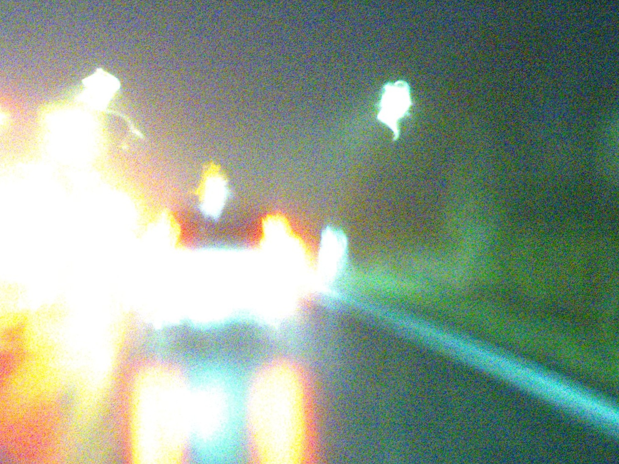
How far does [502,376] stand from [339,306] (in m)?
2.08

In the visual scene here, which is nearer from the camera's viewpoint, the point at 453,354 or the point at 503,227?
the point at 453,354

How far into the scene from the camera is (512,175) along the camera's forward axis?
30101mm

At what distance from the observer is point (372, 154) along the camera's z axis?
152ft

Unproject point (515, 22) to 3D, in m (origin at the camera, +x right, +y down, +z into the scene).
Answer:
(4.12, -4.17, 31.53)

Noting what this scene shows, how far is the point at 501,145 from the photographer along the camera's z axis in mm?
30539

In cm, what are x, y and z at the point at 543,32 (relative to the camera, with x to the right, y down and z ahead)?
(466, -395, 3140)

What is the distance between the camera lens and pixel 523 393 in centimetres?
1281

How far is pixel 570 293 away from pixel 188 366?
11.0 meters

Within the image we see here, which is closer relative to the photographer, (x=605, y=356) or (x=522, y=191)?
(x=605, y=356)

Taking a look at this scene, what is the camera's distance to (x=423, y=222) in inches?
1446

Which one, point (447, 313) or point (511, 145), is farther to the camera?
point (511, 145)

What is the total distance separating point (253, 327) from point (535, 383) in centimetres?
316

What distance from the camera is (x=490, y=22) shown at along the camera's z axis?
31879mm

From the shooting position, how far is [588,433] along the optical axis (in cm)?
1047

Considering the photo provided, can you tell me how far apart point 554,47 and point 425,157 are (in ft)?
31.7

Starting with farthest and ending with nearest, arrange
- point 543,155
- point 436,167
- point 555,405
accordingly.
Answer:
point 436,167 → point 543,155 → point 555,405

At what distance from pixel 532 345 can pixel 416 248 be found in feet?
60.6

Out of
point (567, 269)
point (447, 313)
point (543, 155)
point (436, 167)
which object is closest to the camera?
point (447, 313)

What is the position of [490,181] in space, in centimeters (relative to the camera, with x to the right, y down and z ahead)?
(349, -96, 3040)

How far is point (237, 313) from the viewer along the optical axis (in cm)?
1562

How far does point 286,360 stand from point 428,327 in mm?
3883

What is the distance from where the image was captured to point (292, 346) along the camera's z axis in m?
15.7
